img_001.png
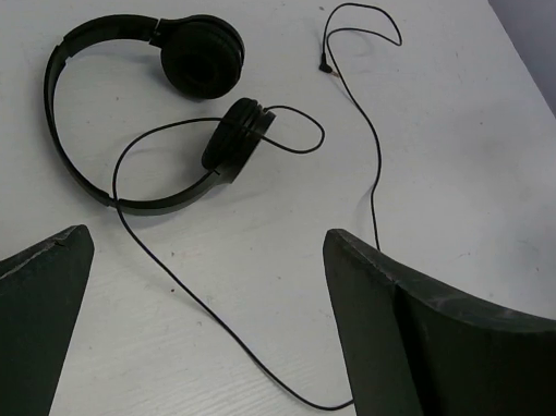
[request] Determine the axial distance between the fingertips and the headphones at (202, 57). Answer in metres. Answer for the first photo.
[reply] ~0.224 metres
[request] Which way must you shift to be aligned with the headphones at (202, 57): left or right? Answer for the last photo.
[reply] Left
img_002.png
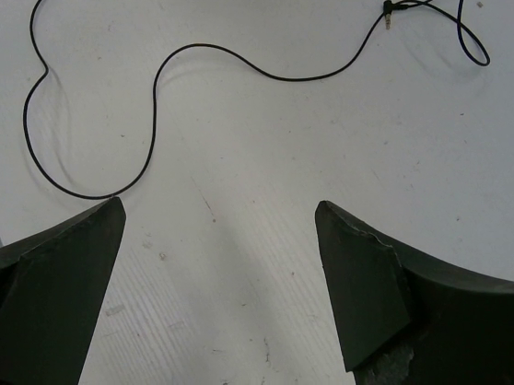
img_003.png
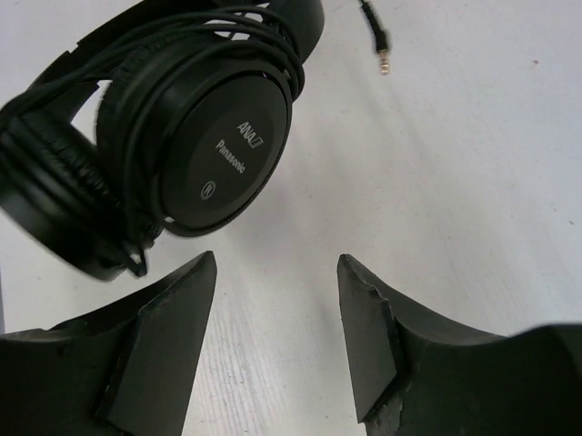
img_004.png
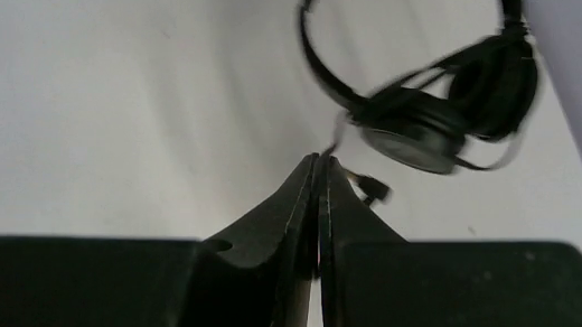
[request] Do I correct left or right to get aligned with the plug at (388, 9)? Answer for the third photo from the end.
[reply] Right
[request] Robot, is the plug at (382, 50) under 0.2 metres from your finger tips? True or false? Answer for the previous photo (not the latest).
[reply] False
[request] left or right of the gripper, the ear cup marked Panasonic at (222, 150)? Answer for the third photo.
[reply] Left
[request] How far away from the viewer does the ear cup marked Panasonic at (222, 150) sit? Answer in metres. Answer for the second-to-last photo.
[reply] ~0.124 metres
